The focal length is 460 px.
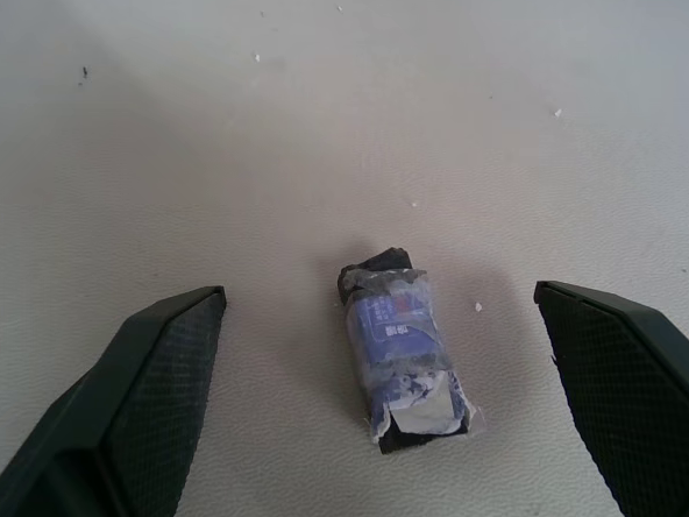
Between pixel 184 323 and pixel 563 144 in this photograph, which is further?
pixel 563 144

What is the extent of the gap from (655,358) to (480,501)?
1.91 inches

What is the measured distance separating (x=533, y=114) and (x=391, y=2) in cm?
6.2

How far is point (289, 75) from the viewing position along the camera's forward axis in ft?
0.449

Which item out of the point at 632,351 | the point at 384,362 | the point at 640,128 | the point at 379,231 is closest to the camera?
the point at 632,351

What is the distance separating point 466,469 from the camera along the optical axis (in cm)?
9.5

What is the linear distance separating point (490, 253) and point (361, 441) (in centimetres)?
5.7

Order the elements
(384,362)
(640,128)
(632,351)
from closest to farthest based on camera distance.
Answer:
(632,351) < (384,362) < (640,128)

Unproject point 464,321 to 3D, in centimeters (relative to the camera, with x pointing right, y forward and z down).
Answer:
(2.9, 10.9, 1.5)

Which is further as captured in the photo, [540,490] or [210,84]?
[210,84]

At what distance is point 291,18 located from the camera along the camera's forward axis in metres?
0.147

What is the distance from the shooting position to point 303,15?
14.8cm

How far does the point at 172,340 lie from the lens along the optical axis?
0.072m

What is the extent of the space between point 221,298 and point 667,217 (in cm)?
12.5

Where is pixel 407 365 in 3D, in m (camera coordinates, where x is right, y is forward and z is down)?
(0.012, 0.088, 0.021)

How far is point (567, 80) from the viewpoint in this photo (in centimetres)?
14.9

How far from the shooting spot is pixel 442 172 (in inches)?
5.00

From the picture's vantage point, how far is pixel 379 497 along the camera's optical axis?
0.091 metres

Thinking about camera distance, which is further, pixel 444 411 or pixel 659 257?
pixel 659 257

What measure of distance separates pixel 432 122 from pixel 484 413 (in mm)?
82

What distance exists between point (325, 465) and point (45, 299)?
7.0cm

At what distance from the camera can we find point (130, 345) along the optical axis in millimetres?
68

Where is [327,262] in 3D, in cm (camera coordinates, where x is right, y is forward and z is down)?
(-0.4, 11.2, 0.1)
